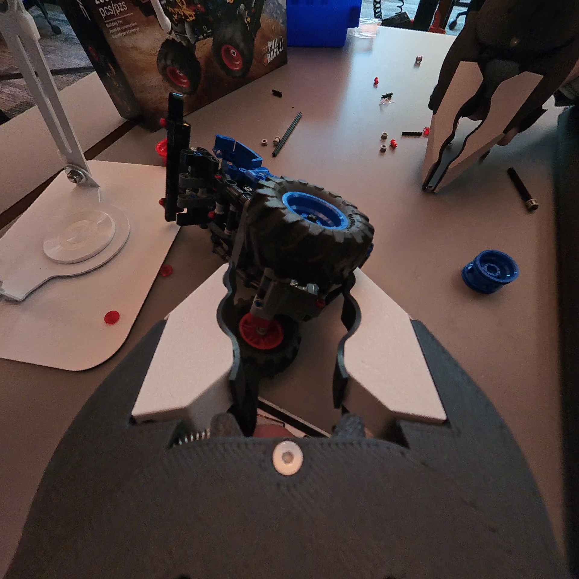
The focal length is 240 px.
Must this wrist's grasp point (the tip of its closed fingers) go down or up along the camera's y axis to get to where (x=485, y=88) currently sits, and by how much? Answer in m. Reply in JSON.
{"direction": "up", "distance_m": 0.168}

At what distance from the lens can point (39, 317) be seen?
19.7 centimetres

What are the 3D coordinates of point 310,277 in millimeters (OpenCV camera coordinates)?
(9, -5, 105)

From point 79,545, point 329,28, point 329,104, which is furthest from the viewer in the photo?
point 329,28

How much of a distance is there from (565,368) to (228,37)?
49.2cm

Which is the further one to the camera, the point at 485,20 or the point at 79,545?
the point at 485,20

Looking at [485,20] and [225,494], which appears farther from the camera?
[485,20]

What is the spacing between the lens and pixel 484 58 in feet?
0.682

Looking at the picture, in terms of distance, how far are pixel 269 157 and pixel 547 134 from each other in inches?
13.47

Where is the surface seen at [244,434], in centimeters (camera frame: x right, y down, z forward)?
(-2.9, 9.3, 15.6)

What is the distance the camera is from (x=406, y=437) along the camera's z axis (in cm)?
5.6

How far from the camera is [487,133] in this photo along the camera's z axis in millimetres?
215

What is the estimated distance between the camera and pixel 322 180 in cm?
27.1

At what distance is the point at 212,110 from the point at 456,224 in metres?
0.348

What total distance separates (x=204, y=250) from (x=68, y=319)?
12.0 centimetres

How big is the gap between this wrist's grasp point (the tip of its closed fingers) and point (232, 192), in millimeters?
61

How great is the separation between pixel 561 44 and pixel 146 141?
16.03 inches

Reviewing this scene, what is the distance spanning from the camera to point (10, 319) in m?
0.197

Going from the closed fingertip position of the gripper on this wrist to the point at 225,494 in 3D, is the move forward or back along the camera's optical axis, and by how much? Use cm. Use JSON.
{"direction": "back", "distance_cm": 10.7}

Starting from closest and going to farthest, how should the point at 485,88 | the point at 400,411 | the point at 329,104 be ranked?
the point at 400,411 → the point at 485,88 → the point at 329,104

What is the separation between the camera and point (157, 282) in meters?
0.214

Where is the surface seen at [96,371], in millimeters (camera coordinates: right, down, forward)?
(-142, 61, 179)

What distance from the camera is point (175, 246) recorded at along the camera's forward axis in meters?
0.232

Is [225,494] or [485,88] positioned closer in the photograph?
[225,494]

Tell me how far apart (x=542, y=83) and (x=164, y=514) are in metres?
0.335

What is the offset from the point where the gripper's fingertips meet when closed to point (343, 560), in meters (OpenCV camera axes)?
(0.008, 0.057, -0.114)

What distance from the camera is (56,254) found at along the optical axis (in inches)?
8.49
